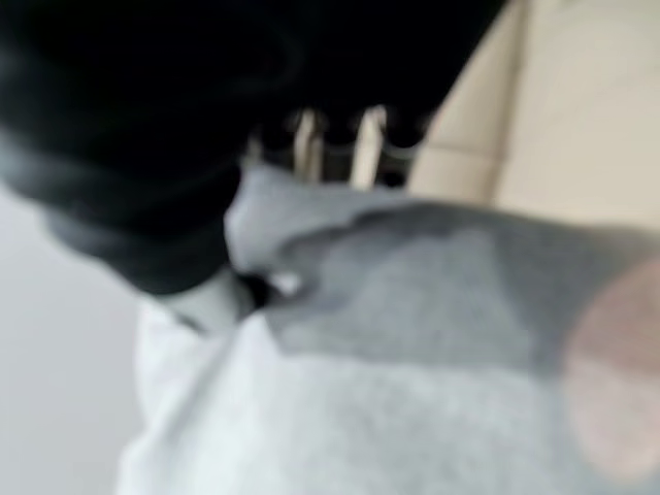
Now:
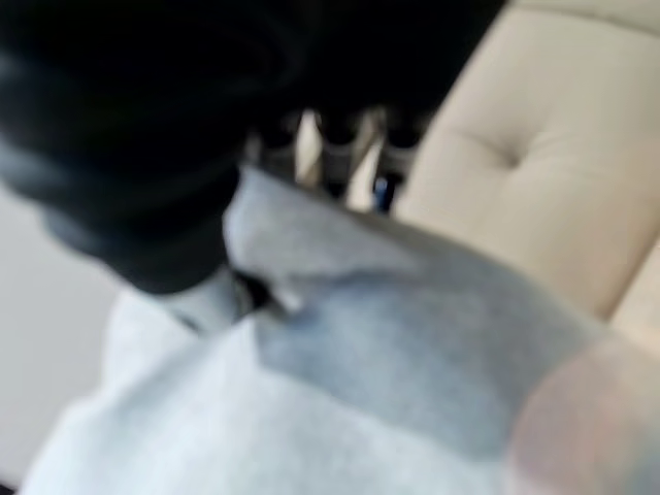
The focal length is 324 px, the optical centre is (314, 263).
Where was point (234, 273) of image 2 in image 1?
on the gripper
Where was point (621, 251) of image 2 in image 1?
hidden
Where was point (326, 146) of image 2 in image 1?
on the gripper
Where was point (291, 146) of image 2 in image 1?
on the gripper
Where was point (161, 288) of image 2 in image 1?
on the gripper
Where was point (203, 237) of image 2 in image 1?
on the gripper
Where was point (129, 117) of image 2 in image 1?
on the gripper
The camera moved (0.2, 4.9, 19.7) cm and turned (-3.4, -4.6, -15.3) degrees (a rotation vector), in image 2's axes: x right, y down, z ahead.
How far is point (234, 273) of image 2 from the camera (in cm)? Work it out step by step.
Same point in image 1: it moves with the camera, so can't triangulate
Depth ≈ 8.9 cm
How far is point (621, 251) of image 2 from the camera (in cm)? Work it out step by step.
Same point in image 1: hidden, so can't triangulate
Depth ≈ 33.3 cm
